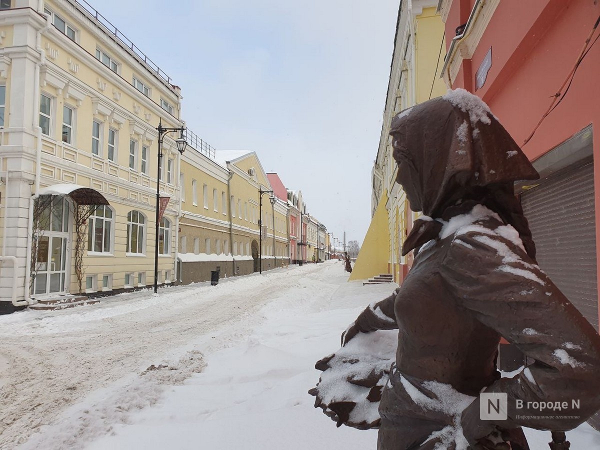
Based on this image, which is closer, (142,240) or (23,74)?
(23,74)

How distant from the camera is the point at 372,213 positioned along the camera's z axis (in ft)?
155

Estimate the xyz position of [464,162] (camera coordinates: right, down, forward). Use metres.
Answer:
(0.46, -0.17, 1.07)

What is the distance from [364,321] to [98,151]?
1714 cm

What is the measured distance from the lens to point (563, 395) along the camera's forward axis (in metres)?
0.82

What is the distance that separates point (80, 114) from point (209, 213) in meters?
12.7

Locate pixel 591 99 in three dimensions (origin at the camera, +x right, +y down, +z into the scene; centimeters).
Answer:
(214, -92, 282)

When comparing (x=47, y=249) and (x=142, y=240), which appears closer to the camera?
(x=47, y=249)

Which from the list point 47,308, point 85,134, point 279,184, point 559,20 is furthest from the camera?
point 279,184

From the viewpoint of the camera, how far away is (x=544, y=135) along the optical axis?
12.4 feet

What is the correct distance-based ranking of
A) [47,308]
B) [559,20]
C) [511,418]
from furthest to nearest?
[47,308] > [559,20] > [511,418]

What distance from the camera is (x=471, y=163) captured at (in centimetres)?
107

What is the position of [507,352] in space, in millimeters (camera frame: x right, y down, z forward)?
(2500, 1541, 4645)

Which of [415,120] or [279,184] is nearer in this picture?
[415,120]

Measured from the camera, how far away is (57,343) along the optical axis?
7.80 metres

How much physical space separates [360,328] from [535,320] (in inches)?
33.0

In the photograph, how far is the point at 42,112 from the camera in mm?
13109

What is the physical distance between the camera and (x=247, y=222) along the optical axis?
36.2m

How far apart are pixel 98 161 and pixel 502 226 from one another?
56.3 ft

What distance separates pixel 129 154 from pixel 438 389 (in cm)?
1928

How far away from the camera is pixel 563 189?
12.0 feet

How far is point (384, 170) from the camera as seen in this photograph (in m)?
26.0

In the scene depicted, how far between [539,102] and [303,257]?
69150 millimetres
